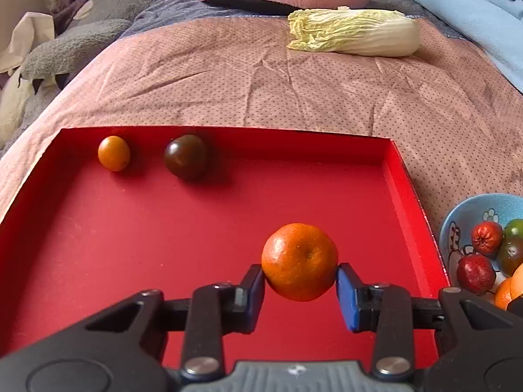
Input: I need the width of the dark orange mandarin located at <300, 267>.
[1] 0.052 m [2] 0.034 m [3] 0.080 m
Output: [2] 0.034 m
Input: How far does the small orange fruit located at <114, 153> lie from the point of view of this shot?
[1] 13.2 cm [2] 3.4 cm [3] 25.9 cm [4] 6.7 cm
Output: [3] 25.9 cm
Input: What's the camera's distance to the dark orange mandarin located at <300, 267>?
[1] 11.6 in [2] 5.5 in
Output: [2] 5.5 in
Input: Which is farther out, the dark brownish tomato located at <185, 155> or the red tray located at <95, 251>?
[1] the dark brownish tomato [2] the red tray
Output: [1] the dark brownish tomato
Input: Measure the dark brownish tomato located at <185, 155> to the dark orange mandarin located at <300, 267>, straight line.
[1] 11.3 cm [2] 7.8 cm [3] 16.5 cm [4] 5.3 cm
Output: [3] 16.5 cm
